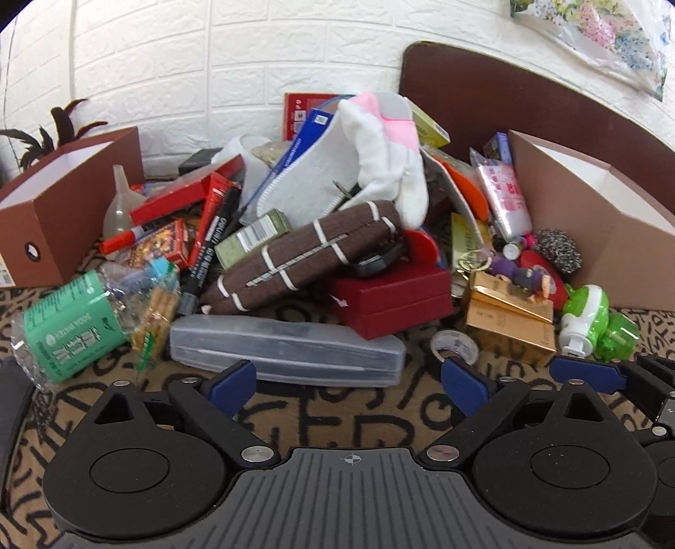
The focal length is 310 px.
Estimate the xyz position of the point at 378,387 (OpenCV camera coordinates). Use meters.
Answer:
(0.019, 0.067, 0.203)

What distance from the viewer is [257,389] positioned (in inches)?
7.69

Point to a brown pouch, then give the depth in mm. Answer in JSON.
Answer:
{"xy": [304, 254], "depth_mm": 206}

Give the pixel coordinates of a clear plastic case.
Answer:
(287, 351)

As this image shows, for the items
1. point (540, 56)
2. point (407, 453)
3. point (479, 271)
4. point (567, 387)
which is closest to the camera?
point (407, 453)

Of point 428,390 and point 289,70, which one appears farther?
point 289,70

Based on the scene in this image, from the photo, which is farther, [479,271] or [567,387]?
[479,271]

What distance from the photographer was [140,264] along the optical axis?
0.250 meters

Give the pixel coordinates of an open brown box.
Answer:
(63,211)

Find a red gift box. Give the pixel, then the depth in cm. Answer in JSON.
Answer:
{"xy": [392, 300], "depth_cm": 19.7}

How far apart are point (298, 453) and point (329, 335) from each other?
13.4 centimetres

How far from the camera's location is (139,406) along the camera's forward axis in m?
0.070

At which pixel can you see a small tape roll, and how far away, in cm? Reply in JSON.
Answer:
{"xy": [456, 344], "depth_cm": 22.4}

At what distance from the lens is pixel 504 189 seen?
34.5cm

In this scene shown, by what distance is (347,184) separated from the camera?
0.272 meters

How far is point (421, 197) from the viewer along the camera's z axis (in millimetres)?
248

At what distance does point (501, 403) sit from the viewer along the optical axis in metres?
0.079

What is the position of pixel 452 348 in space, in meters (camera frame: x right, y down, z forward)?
(0.076, 0.046, 0.222)

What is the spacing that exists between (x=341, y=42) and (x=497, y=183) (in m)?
0.328

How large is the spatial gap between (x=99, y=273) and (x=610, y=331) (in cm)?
43.3

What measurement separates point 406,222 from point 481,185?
0.172 m

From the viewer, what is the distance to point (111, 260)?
0.282 m

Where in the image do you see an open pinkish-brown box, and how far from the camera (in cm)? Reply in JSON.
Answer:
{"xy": [603, 220], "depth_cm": 23.8}
